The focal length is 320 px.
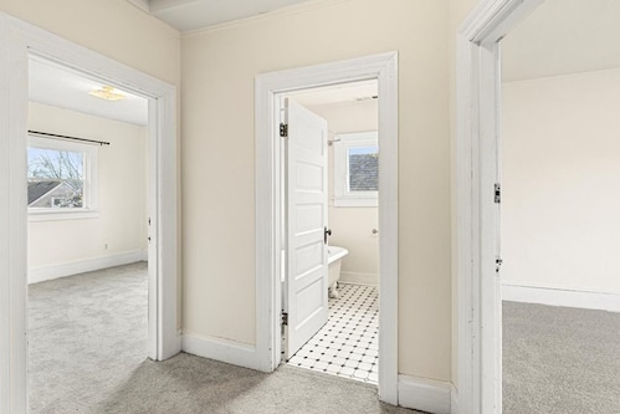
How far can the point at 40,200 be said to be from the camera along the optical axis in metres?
5.03

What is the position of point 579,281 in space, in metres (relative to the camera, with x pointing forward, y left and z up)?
(3.20, -2.93, -0.80)

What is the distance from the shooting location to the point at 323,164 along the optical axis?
3.01 meters

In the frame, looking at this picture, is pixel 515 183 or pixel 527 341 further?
pixel 515 183

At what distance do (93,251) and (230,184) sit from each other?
14.9 ft

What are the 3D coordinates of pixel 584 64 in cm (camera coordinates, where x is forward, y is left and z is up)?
(288, -276, 143)

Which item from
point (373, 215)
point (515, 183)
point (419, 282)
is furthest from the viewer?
point (373, 215)

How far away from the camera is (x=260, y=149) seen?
218 centimetres

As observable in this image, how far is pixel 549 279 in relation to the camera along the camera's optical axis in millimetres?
3315

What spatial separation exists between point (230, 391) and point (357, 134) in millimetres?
3315

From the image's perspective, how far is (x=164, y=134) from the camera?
2364 mm

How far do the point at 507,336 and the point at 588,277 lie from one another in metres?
1.49

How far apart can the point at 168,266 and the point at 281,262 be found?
82 cm

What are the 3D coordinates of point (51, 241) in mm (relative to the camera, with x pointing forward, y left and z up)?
(5046, 3772, -497)

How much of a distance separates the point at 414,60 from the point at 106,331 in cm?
336

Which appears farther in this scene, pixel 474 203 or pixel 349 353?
pixel 349 353

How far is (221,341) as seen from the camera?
2384 mm

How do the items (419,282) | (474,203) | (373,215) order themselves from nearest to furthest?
(474,203) → (419,282) → (373,215)

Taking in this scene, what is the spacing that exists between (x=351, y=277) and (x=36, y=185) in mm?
4756

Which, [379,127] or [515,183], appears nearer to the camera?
[379,127]

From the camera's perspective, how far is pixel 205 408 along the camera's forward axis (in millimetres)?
1864

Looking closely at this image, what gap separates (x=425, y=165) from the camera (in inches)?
67.1

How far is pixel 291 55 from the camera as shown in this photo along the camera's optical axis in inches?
82.0
